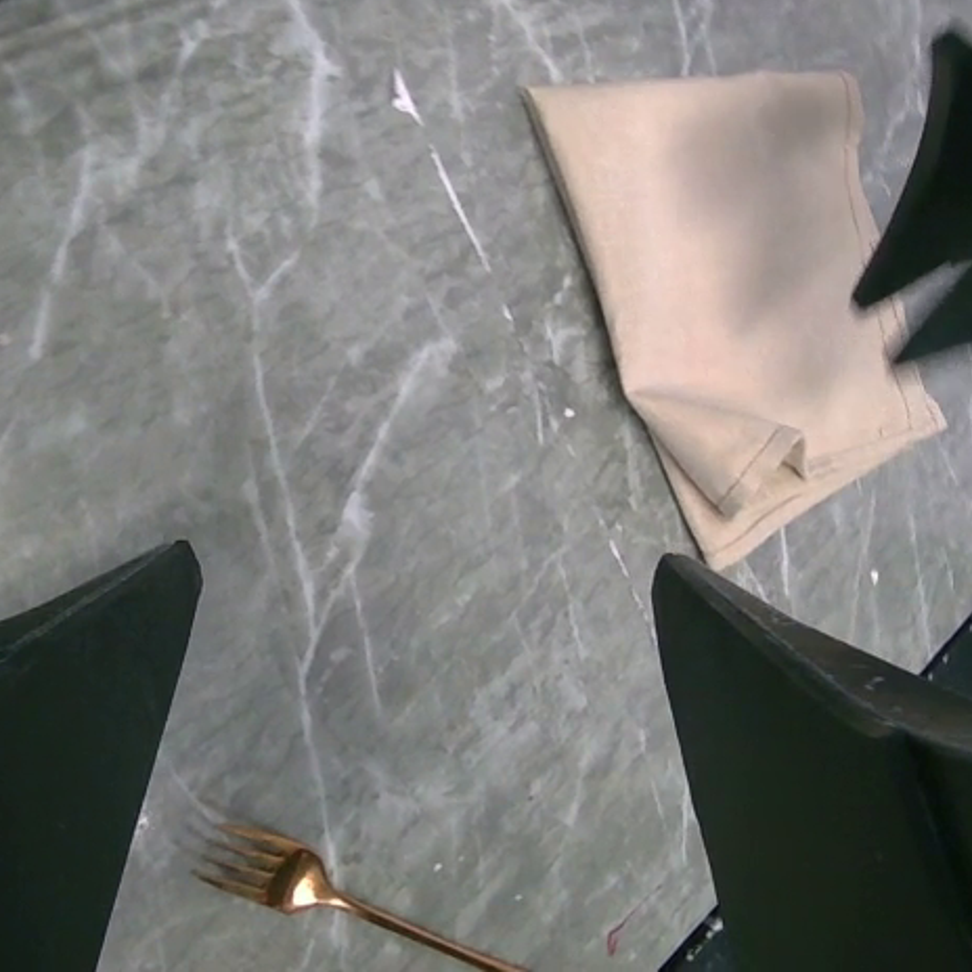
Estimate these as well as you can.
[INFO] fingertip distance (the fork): 0.21 m
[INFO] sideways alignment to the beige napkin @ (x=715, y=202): 0.15 m to the right
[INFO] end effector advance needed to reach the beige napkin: 0.33 m
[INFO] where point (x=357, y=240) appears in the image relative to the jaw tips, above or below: above
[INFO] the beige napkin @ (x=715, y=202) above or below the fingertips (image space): above
